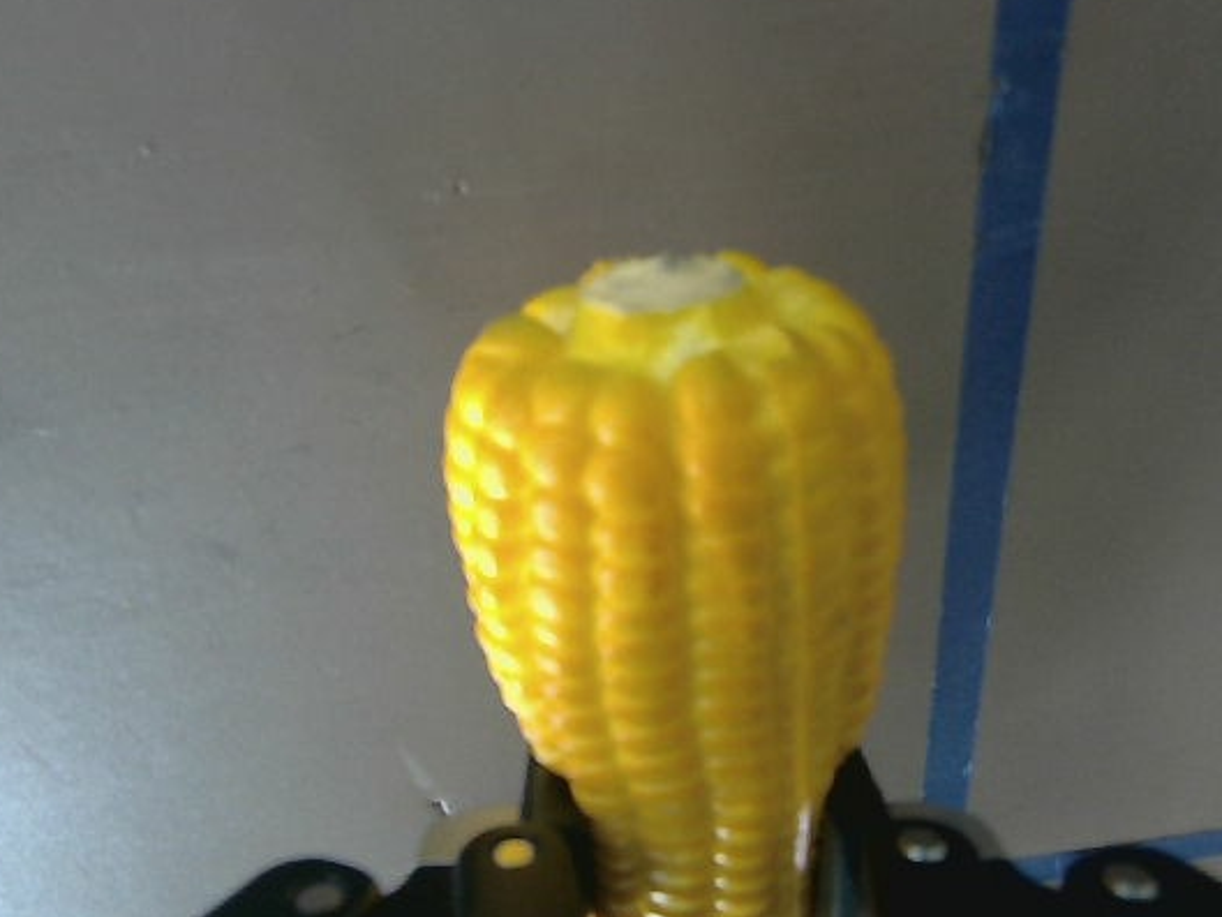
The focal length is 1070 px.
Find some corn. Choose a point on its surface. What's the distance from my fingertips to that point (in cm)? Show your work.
Where the fingertips would meet: pixel (682, 759), depth ≈ 16.0 cm
Corn: pixel (673, 435), depth ≈ 10.0 cm
Forward = object depth - fingertip depth = 10.0 - 16.0 = -6.0 cm
Right of the fingertips ≈ -0.5 cm
Down from the fingertips ≈ -5.2 cm
Total distance = √(forward² + right² + down²) = √((-6.0)² + (-0.5)² + (-5.2)²) = 8.0 cm
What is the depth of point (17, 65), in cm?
13.5
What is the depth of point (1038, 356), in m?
0.17
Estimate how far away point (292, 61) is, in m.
0.14
